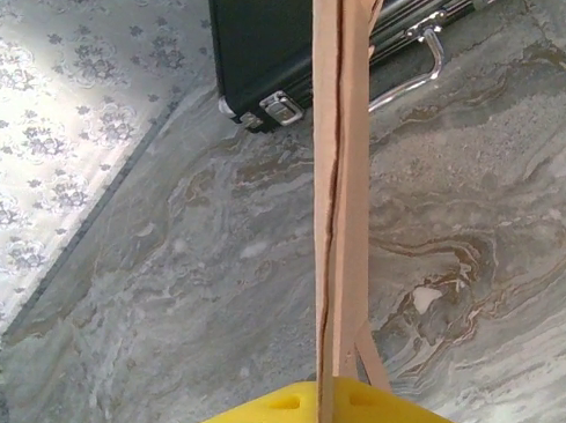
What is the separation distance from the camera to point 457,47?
1.217 ft

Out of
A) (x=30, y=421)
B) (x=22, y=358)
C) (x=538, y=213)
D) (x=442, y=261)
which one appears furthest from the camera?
(x=22, y=358)

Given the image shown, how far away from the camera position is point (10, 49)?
0.504m

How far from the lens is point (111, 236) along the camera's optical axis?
23.77 inches

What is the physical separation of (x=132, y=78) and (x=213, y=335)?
1.119 ft

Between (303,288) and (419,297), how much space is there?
4.15 inches

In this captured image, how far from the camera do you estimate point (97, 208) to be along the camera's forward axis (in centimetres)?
65.7

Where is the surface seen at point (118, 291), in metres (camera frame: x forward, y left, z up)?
(0.556, 0.197, -0.097)

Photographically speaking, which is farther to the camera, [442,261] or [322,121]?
[442,261]

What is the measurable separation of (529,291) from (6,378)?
69.8 centimetres

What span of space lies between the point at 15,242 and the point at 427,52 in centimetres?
57.3

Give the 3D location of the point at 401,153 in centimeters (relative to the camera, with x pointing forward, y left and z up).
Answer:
(37.4, -9.8, 4.8)

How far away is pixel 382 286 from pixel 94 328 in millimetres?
387

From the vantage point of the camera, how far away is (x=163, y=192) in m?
0.561

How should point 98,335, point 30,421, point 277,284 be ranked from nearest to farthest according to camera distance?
point 277,284, point 98,335, point 30,421

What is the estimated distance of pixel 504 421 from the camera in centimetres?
26.8

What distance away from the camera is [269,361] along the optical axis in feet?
1.283

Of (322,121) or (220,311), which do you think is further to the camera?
(220,311)

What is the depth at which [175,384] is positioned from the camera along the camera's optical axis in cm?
45.2

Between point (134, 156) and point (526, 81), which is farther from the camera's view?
point (134, 156)

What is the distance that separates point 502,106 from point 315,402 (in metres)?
0.321

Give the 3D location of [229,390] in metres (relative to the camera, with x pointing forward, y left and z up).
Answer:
(0.408, 0.048, -0.162)

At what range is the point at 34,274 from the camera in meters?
0.679
